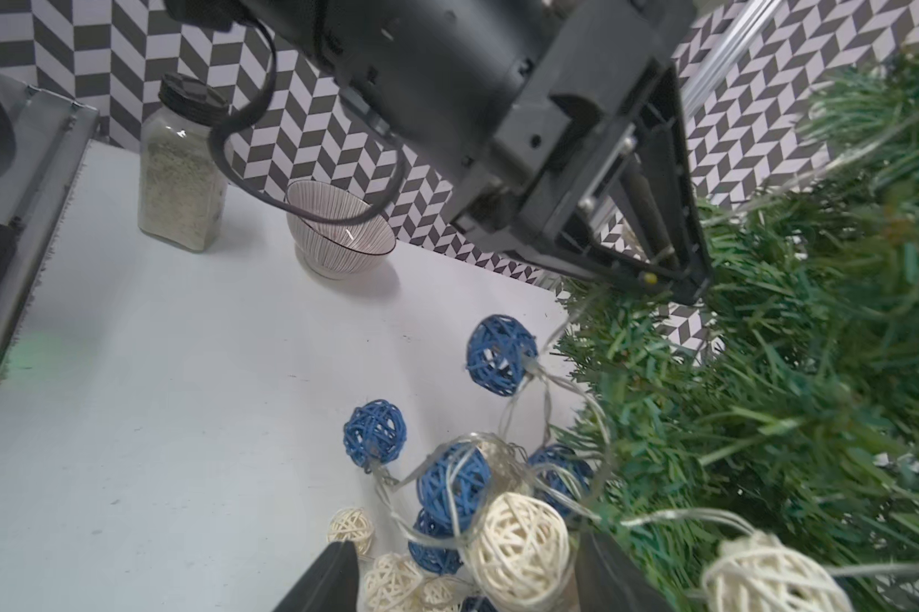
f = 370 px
In the camera's view, would moving the gripper a little to the left bring it sideways nearer to the white ball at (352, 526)?
[A] no
[B] yes

B

If someone slid the white ball farther out on the gripper's same side, would it move left or right as seen by the camera?
[A] right
[B] left

B

